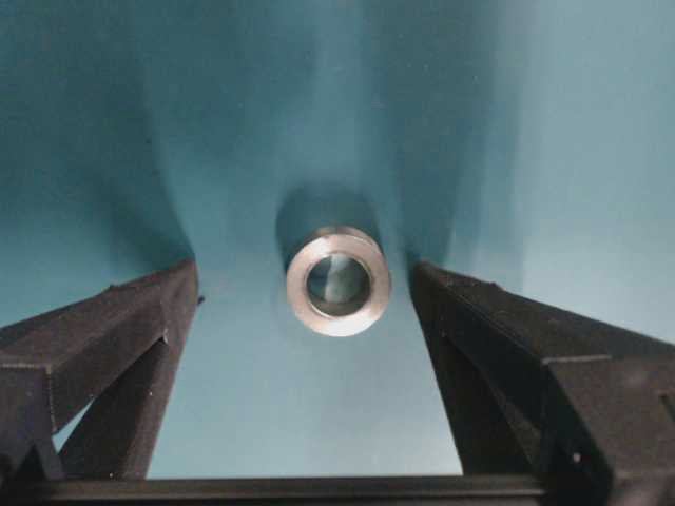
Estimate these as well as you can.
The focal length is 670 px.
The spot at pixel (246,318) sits 15.1 cm from the camera.
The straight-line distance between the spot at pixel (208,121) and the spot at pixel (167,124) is 0.9 cm.
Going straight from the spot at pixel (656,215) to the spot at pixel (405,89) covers 6.1 cm.
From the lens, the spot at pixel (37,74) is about 13.6 cm away.
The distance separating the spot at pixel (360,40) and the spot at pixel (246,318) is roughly 6.5 cm.
